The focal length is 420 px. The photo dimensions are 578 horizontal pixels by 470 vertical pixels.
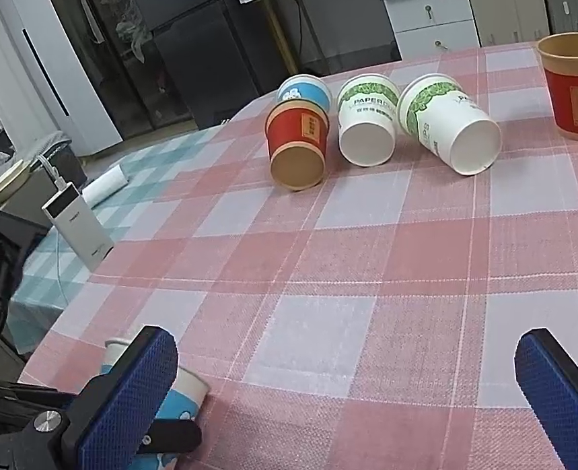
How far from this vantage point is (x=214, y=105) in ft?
6.981

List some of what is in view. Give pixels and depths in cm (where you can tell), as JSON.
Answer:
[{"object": "blue cup", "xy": [304, 91]}, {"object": "white box", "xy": [82, 225], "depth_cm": 67.2}, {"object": "red cup", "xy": [576, 94], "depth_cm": 26.7}]

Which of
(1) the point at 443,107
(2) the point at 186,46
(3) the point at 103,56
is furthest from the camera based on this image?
(3) the point at 103,56

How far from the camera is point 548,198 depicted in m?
0.265

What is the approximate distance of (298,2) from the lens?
199.2 cm

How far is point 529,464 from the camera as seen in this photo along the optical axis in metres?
0.145

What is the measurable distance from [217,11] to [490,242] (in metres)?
1.885

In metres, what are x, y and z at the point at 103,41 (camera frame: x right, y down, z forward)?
(-1.212, -1.191, 2.228)

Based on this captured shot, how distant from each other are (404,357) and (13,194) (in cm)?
118.4

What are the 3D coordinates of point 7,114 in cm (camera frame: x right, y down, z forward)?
(-217.0, -86.6, 250.5)

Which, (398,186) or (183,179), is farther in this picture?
(183,179)

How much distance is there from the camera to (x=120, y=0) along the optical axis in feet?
6.586

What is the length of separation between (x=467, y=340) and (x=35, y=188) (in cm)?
123.2

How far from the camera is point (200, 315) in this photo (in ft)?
1.096

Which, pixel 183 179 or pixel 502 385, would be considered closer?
pixel 502 385

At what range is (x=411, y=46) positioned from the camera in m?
1.560

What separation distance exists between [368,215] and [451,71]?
1.054 ft

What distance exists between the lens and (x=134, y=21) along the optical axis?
207.8 cm
